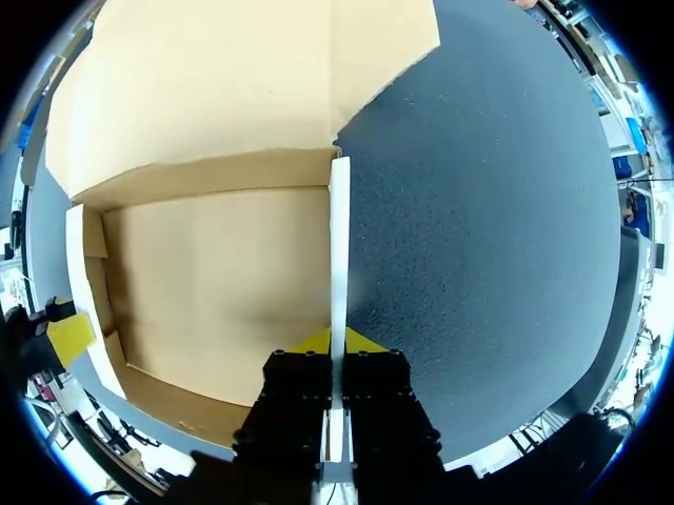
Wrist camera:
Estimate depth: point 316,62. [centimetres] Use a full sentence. The distance from the camera to point 316,62 is 9.9 centimetres.
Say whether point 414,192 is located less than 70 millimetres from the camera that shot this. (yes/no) No
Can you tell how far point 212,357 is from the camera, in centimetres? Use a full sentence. The distance from the camera to point 212,357 is 11.3 centimetres.
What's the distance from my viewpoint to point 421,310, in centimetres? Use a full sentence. Point 421,310 lies at roughly 11.5 centimetres from the camera.
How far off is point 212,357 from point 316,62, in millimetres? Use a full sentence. As the crow flies, point 316,62 to point 212,357 is 196 millimetres.
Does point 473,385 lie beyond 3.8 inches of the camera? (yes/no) Yes
